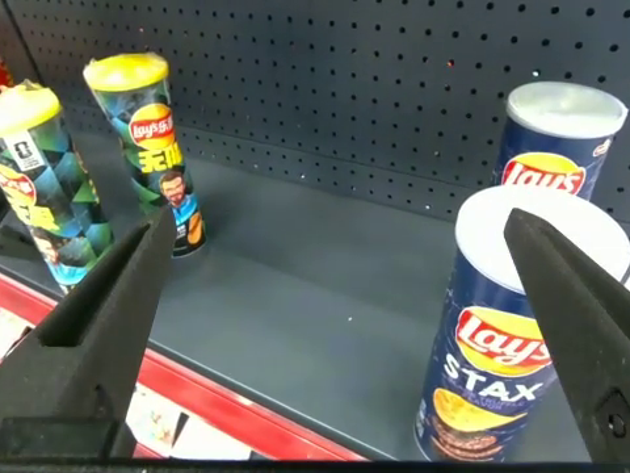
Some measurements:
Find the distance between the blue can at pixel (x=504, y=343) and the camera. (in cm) 18.1cm
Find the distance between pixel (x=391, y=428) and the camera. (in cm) 32.6cm
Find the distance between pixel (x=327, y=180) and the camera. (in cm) 56.0cm
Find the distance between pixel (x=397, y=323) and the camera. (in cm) 40.3cm
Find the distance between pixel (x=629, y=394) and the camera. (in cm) 7.4cm
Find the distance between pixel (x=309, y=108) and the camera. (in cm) 50.7cm
